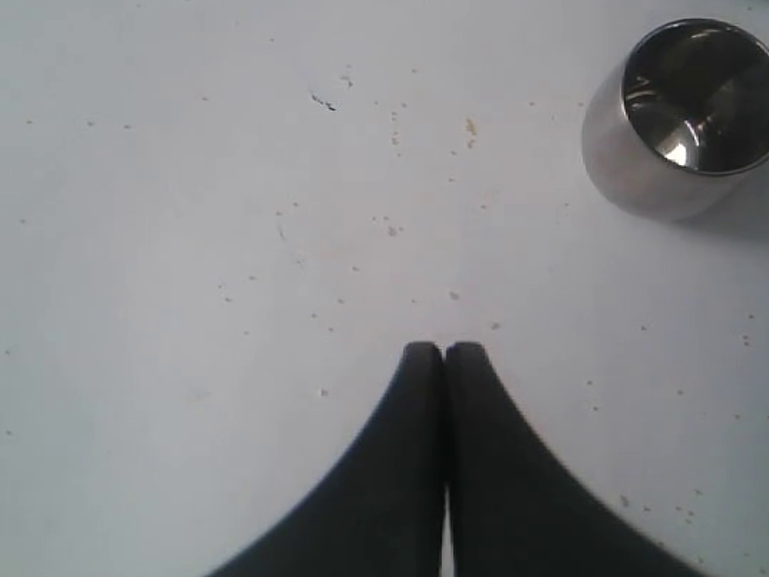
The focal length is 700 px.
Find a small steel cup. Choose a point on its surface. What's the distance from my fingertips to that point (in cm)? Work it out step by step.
Where the fingertips would meet: pixel (442, 394), depth ≈ 12.0 cm
Small steel cup: pixel (690, 112), depth ≈ 33.1 cm
Forward = object depth - fingertip depth = 33.1 - 12.0 = 21.1 cm
Right of the fingertips ≈ 11.9 cm
Down from the fingertips ≈ -7.6 cm
Total distance = sqrt(forward^2 + right^2 + down^2) = sqrt(21.1^2 + 11.9^2 + (-7.6)^2) = 25.4 cm
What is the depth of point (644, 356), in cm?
31.6
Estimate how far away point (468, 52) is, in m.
0.357
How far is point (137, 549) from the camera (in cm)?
28.5
